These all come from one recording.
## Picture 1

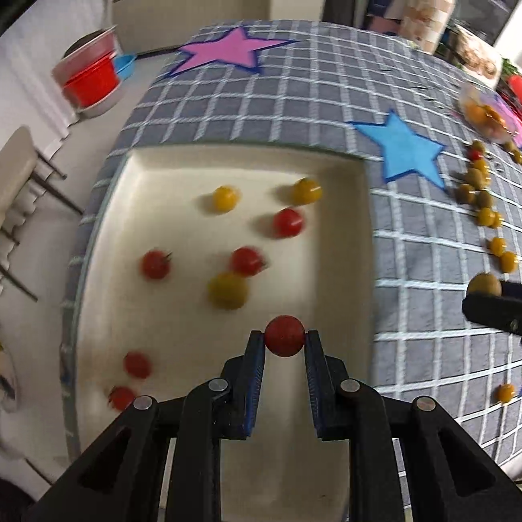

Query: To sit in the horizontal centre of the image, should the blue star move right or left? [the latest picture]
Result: left
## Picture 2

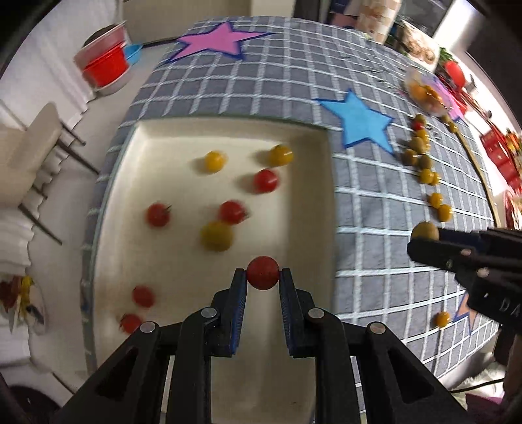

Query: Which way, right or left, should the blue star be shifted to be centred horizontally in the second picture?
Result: left
